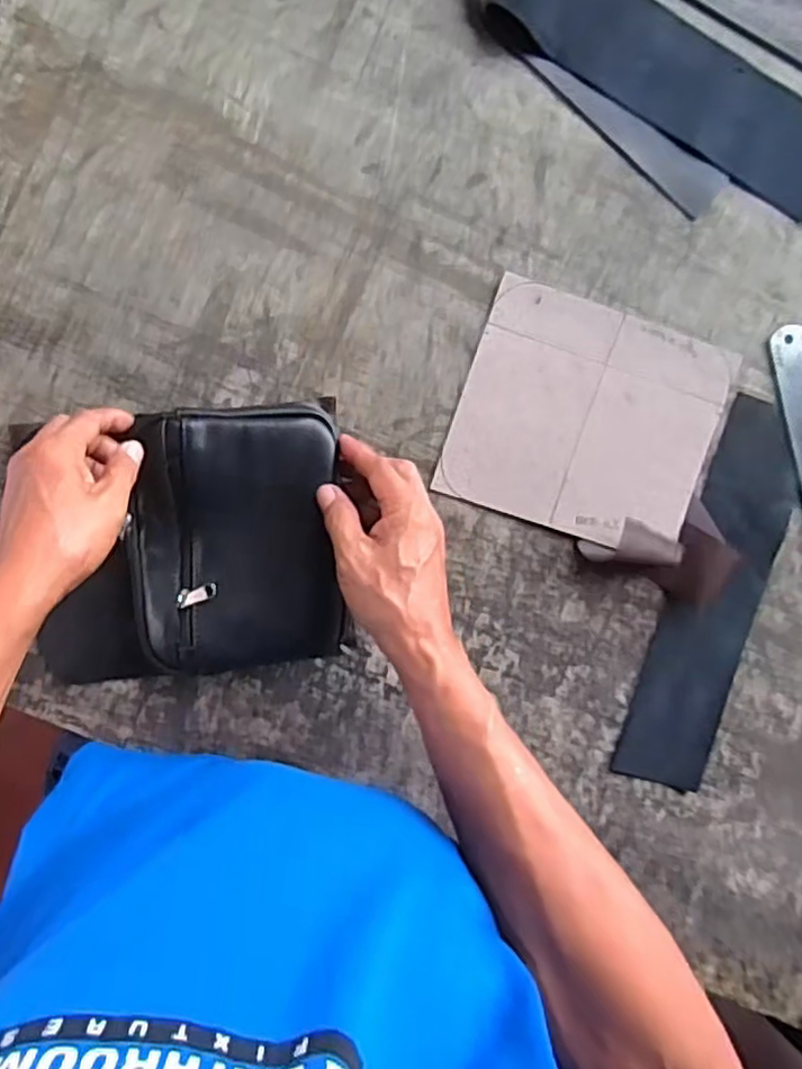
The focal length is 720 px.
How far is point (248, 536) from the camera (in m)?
0.493
